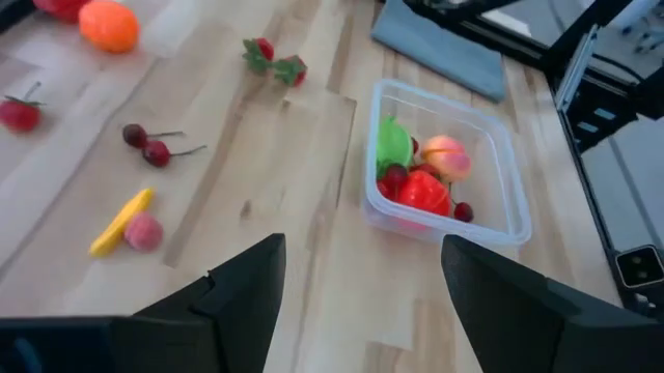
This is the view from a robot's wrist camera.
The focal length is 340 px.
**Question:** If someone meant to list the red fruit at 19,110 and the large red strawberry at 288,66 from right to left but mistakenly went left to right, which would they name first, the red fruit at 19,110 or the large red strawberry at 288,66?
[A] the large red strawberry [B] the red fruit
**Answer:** [B] the red fruit

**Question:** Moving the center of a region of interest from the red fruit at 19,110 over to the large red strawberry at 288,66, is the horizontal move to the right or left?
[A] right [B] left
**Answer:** [A] right

